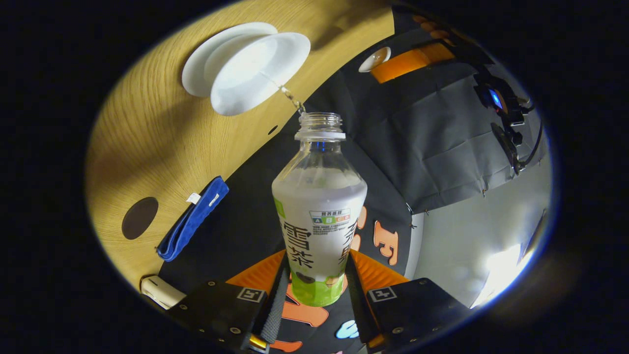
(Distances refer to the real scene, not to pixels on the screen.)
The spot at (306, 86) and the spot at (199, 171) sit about 18.2 inches from each other.
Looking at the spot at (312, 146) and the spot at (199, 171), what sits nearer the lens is the spot at (312, 146).
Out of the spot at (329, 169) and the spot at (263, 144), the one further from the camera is the spot at (263, 144).
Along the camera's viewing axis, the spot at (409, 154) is 36.0 inches out.
